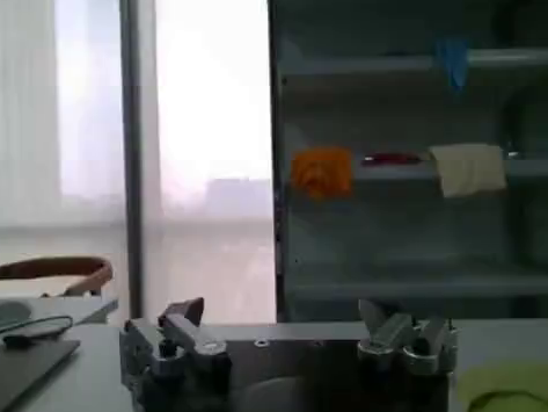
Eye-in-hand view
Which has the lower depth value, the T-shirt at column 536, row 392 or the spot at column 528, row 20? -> T-shirt at column 536, row 392
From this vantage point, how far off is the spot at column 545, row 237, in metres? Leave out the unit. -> 1.437
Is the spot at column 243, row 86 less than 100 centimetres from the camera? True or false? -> false
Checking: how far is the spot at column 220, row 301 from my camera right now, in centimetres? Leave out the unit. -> 180.0
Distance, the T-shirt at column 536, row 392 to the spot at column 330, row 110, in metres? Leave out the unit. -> 1.328
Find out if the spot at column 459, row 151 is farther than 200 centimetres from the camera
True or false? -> false
